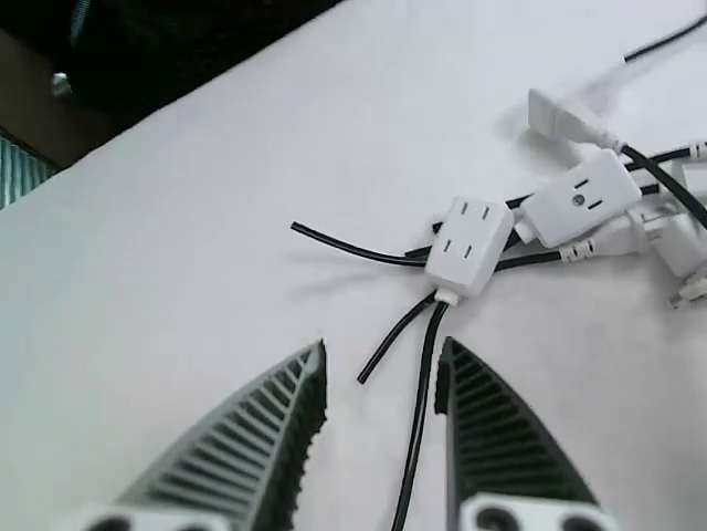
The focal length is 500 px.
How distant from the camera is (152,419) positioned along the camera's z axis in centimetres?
26.2

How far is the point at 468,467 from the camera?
87 mm

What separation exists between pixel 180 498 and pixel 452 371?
0.06 metres

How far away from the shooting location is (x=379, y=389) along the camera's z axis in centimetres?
23.3

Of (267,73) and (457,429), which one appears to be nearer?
(457,429)

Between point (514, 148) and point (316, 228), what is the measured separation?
0.355 feet

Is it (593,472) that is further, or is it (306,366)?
(593,472)

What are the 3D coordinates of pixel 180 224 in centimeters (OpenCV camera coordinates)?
(-9.4, -2.0, 29.4)

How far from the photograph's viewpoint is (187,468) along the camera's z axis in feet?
0.29

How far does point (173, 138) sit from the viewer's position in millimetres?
315

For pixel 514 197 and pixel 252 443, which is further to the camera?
pixel 514 197

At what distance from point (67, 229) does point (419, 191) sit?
0.22m

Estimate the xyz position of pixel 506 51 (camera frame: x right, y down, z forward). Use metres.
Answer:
(0.089, -0.112, 0.272)

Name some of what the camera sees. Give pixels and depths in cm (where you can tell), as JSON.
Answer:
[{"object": "white outlet socket", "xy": [470, 246], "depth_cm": 22.6}, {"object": "black cord", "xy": [418, 431]}, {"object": "loose plug", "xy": [558, 114], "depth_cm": 23.0}]

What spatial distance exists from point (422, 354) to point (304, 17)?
229mm

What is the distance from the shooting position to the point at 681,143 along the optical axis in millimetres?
230

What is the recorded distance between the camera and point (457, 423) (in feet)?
0.33

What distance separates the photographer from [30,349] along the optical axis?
0.30m
